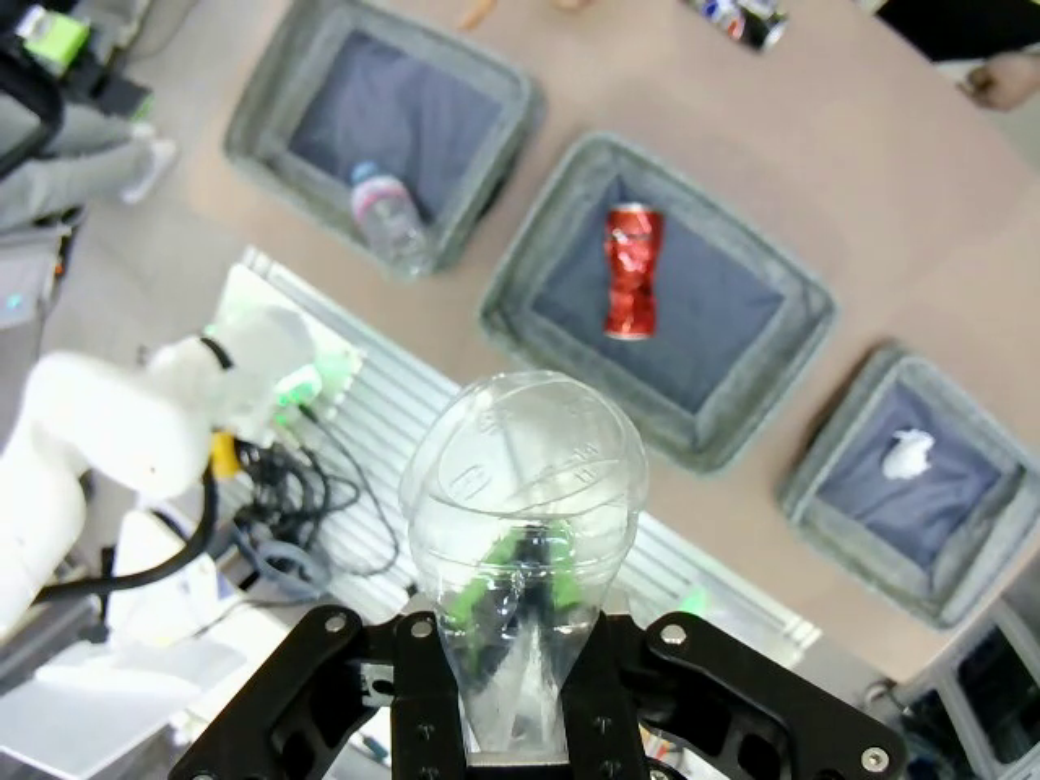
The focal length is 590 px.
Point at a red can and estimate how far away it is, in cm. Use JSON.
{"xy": [634, 223], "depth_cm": 51.5}
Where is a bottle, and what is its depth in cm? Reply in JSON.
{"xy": [384, 210], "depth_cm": 51.1}
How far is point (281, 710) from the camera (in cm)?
8.4
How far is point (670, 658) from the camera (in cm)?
9.4
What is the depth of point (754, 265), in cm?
54.0
